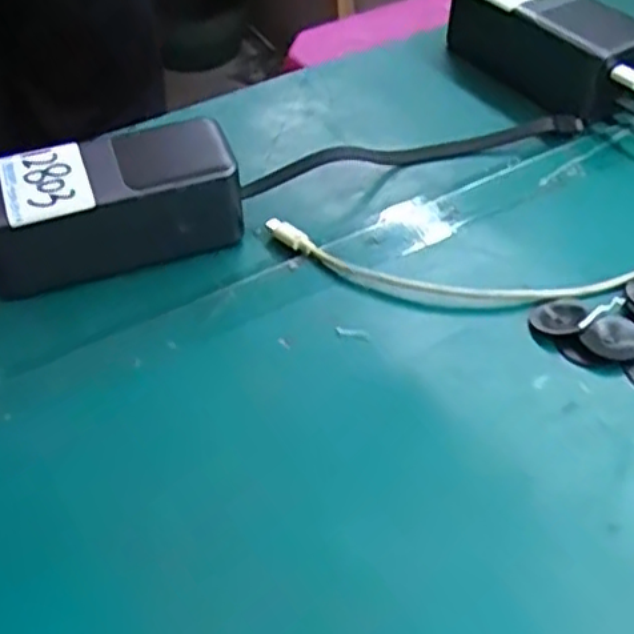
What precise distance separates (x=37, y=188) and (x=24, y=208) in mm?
16

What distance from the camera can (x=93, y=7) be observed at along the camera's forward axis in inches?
32.27

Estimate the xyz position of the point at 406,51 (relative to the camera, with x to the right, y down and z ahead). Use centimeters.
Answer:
(6.0, -17.7, 55.1)

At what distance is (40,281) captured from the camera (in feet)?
1.305

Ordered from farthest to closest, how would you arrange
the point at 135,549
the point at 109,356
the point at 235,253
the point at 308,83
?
the point at 308,83 → the point at 235,253 → the point at 109,356 → the point at 135,549

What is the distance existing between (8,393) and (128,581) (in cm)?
10.2

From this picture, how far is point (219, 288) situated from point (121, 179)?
0.071 meters

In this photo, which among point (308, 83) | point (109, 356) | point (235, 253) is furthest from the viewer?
point (308, 83)

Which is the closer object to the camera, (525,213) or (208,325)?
(208,325)

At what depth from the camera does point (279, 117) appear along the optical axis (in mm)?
501

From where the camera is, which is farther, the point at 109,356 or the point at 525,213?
the point at 525,213

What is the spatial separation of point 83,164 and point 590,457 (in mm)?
263

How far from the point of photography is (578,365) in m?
0.374

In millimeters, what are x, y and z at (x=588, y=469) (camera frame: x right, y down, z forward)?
(107, 60, 336)

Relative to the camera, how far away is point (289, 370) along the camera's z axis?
1.219ft

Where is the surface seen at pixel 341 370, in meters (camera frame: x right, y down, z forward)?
(0.011, 0.024, 0.370)

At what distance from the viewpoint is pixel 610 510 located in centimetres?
32.5

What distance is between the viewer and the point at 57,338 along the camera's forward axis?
38.2 centimetres

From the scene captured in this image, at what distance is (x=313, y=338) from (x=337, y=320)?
15 millimetres

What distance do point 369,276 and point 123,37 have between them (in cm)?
63.9

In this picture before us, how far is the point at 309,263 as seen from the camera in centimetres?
41.4

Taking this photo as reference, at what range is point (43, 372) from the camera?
371mm
